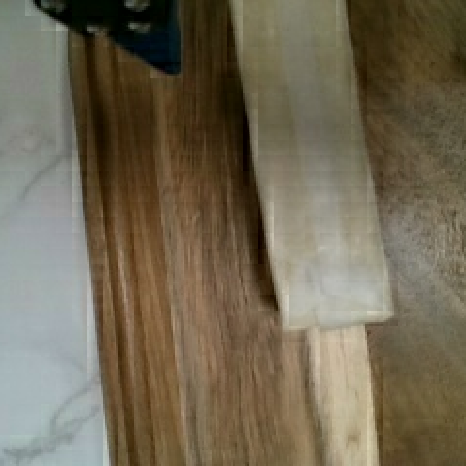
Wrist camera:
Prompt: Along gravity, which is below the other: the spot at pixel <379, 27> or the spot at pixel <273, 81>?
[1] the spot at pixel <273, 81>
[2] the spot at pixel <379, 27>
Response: 2

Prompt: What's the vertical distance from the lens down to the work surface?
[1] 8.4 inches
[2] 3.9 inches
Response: 1

